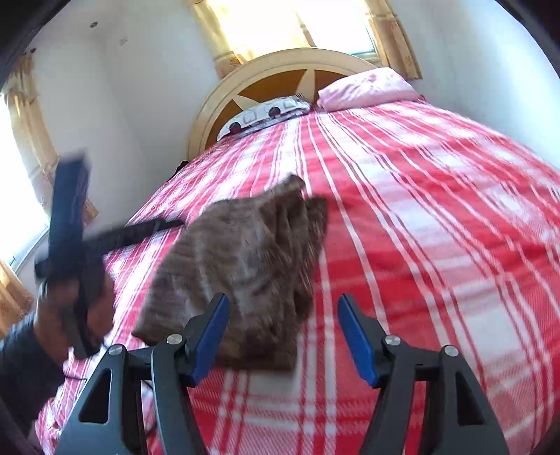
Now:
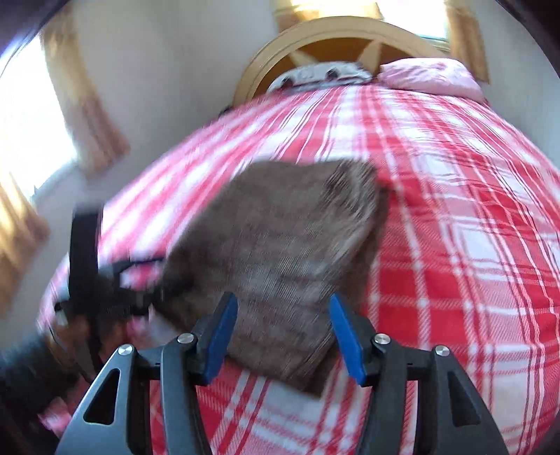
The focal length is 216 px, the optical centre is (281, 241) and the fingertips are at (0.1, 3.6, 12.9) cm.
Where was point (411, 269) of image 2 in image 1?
[355, 255]
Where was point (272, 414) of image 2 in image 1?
[259, 401]
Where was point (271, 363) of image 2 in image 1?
[249, 354]
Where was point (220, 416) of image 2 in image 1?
[215, 416]
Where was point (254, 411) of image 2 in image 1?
[243, 403]
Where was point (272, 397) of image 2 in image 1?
[255, 385]
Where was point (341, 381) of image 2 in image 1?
[311, 357]
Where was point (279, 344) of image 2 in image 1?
[253, 338]
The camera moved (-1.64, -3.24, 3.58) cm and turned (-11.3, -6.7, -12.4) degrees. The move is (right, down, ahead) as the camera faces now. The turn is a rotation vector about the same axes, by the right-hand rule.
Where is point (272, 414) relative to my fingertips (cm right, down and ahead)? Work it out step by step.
In image 1: (259, 401)
Lens distortion: too large to triangulate
Estimated depth ≈ 11.1 cm
Right of the camera ≈ -0.7 cm
Down from the camera ≈ 11.7 cm
Offset = (right, down, depth) - fingertips = (-0.7, 11.7, 11.1) - (0.1, 3.6, 12.9) = (-0.8, 8.1, -1.8) cm
Between the fingers? no
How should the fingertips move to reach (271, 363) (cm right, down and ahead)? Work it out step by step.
In image 1: (249, 354)
Lens distortion: large, but it has little effect on this depth
Corrected for the turn = (249, 354) rotated by (11.3, 6.7, 12.4) degrees = (259, 297)
Disparity in y = 297 - 363 = -66 px
Pixels from centre = 297 - 241 = 56 px
Depth = (focal length × move down - pixels from centre × move ahead) / disparity = (216 × (-3.24) - 56 × 3.58) / (-66) = (-699.84 - 200.48) / (-66) = -900.32 / (-66) = 13.6 cm
Right of the camera ≈ -0.7 cm
Down from the camera ≈ 8.7 cm
Offset = (right, down, depth) - fingertips = (-0.7, 8.7, 13.6) - (0.1, 3.6, 12.9) = (-0.8, 5.1, 0.7) cm
Between the fingers? no
